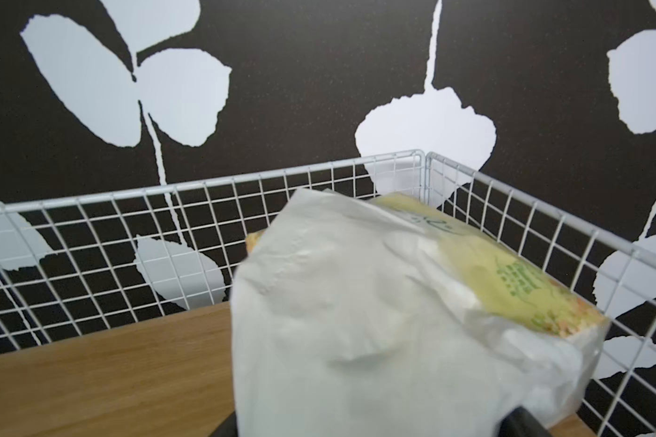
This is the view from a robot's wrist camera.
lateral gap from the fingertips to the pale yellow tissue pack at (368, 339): left by 2mm
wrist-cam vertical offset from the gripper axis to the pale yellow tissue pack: up by 28mm
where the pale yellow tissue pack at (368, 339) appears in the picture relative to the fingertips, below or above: above
